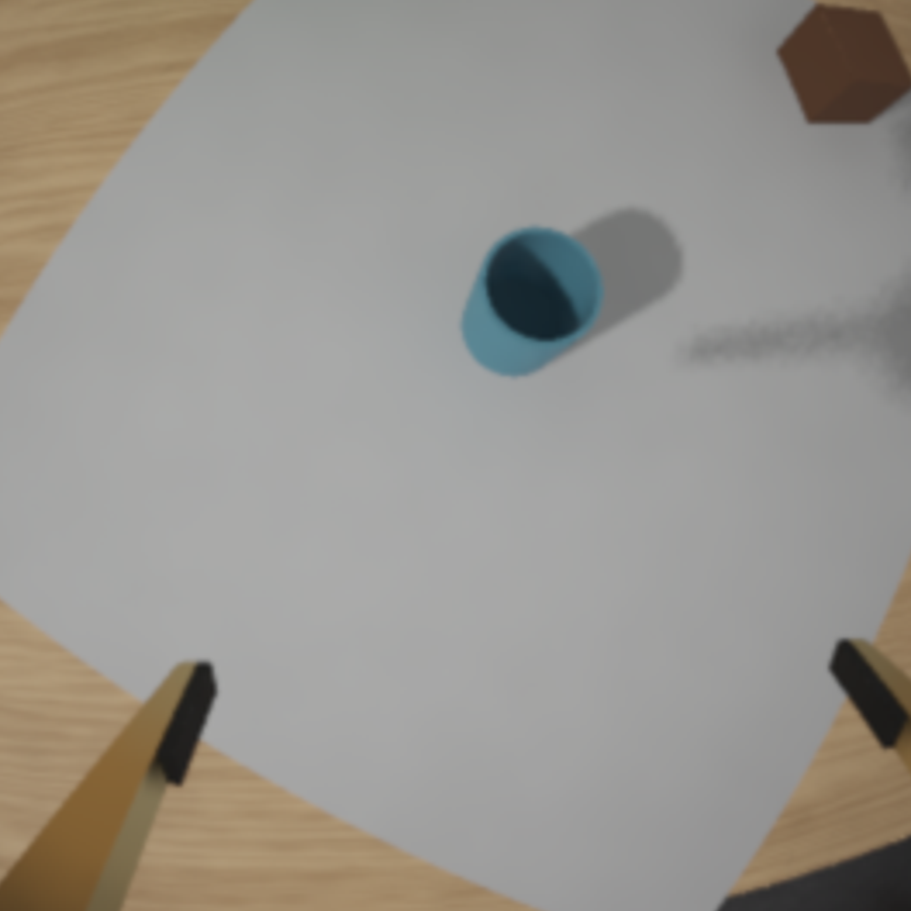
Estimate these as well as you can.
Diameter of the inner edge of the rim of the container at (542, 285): 3.3 centimetres
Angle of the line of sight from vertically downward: 8°
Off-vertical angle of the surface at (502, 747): 90°
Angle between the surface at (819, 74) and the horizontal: 90°
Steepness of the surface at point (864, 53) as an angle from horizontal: 1°
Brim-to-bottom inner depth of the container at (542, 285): 4.4 centimetres
